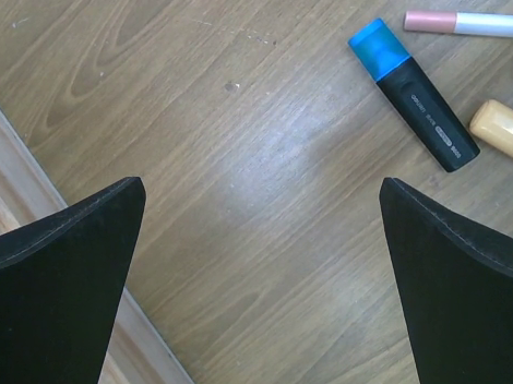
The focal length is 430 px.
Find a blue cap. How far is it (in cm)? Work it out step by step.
Location: (381, 52)
Edges: (363, 29), (393, 69)
Size in pixels = √((393 - 363)² + (69 - 29)²) = 50 px
Real size ≈ 3.1 cm
Depth = focal length · real size / size in pixels = 430 · 3.1 / 50 = 26.7 cm
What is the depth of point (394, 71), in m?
0.263
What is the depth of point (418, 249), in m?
0.110
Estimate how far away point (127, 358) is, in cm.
29.7
